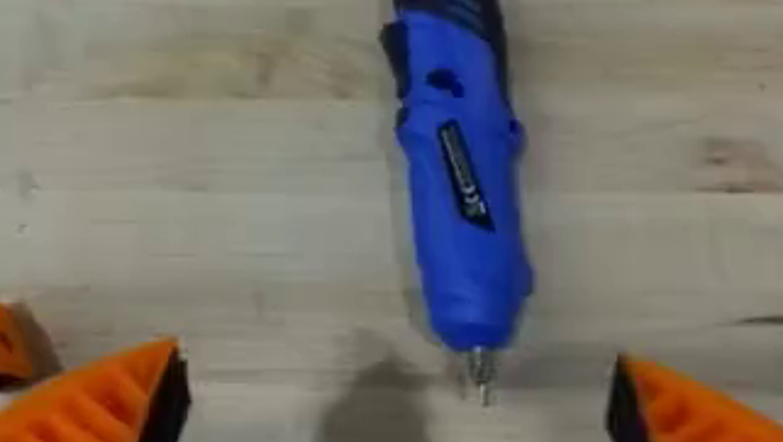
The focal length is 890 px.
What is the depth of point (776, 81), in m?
0.421
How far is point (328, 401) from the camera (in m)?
0.413
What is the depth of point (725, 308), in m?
0.408
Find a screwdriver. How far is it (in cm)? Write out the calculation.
Pixel: (450, 103)
Edges: (402, 159), (523, 142)
Span in pixels = sqrt((523 - 402)^2 + (159 - 142)^2) = 122 px
Physical span ≈ 5.4 cm
Depth = focal length * physical span / span in pixels = 890 * 5.4 / 122 = 39.4 cm
